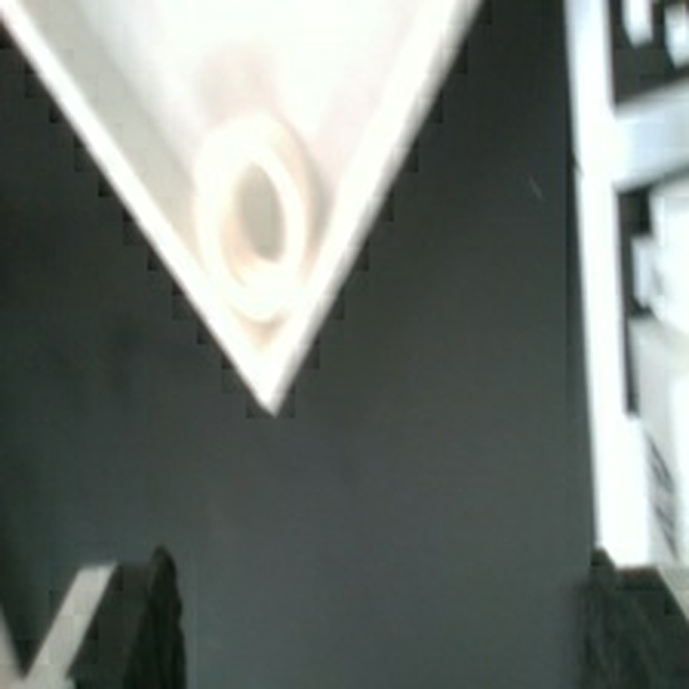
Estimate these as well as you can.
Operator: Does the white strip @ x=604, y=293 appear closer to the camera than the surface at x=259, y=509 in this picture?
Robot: Yes
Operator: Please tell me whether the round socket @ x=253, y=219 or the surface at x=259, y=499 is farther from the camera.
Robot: The surface at x=259, y=499
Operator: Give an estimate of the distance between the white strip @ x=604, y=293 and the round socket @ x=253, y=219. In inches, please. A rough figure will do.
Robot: Roughly 5 in
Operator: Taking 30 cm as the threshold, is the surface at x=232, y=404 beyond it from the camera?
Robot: No
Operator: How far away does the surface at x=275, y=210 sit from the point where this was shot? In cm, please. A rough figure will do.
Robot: Roughly 18 cm
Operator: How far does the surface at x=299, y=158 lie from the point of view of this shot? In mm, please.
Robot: Roughly 172 mm
